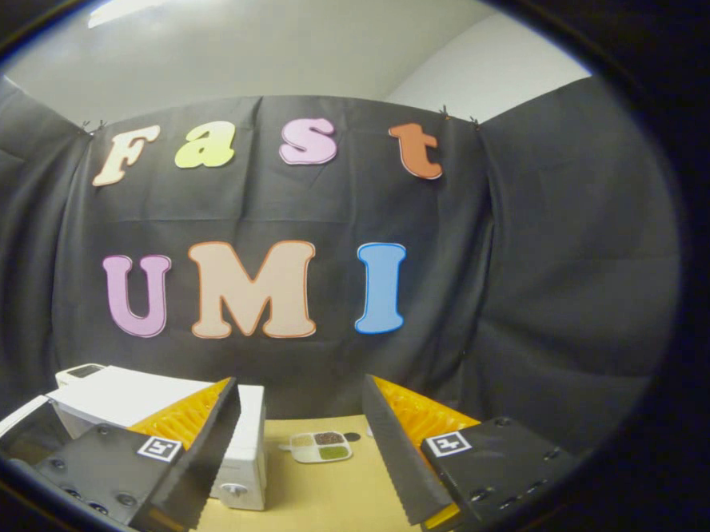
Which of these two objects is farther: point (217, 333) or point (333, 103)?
point (333, 103)

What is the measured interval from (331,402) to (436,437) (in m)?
0.814

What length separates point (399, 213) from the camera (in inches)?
32.47

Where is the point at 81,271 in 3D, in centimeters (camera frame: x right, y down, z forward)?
(-92.6, 1.1, 49.4)

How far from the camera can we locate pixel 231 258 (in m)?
0.668

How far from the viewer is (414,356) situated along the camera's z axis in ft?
2.703

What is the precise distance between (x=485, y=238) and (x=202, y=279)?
989mm

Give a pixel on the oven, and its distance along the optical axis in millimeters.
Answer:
[138,395], 300 millimeters

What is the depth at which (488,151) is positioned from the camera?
88.3 centimetres

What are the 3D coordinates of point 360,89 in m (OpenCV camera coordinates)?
(0.156, -1.631, 1.618)

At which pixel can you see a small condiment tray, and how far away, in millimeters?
[321, 447], 542 millimeters

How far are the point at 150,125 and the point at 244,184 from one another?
0.577 m

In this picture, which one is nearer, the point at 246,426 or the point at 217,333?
the point at 246,426

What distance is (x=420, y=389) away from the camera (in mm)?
857

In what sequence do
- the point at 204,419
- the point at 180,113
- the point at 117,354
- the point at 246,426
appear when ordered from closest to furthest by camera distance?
the point at 204,419, the point at 246,426, the point at 117,354, the point at 180,113

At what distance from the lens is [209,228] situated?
0.655 metres

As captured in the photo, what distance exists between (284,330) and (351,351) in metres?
0.228

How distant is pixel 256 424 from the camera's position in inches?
13.24

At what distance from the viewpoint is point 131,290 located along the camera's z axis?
1.853 ft
